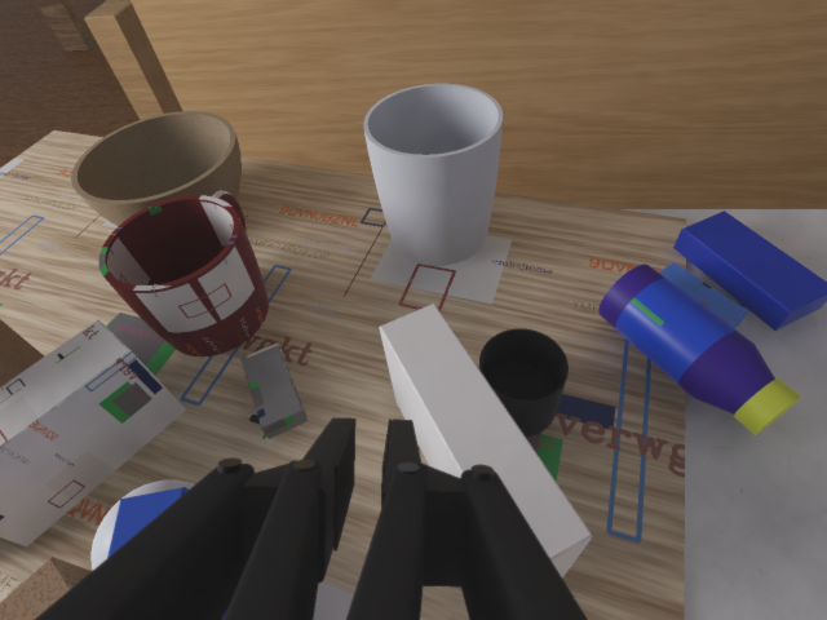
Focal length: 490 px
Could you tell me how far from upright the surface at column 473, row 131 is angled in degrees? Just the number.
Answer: 3
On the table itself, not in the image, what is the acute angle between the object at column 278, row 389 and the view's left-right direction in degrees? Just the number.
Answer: 64
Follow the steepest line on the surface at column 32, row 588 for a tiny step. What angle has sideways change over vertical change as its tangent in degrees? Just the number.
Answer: 90
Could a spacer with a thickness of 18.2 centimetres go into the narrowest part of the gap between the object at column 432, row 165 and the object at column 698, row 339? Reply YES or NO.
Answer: NO
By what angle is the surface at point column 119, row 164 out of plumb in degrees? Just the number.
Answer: 16
